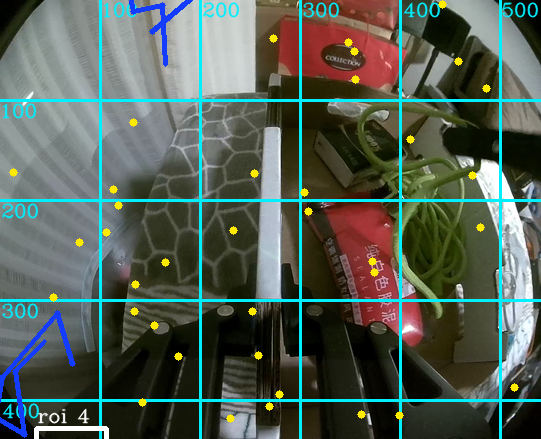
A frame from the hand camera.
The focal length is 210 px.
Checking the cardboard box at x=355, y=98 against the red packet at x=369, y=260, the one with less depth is the red packet.
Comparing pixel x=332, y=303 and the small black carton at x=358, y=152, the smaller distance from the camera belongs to pixel x=332, y=303.
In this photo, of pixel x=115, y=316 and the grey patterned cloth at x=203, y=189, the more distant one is pixel x=115, y=316.
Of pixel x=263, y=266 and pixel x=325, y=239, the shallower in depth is pixel x=263, y=266.
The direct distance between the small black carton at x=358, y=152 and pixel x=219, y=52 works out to 30.0 centimetres.
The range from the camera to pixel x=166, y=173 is 17.7 centimetres.
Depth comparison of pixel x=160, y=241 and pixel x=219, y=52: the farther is pixel x=219, y=52.
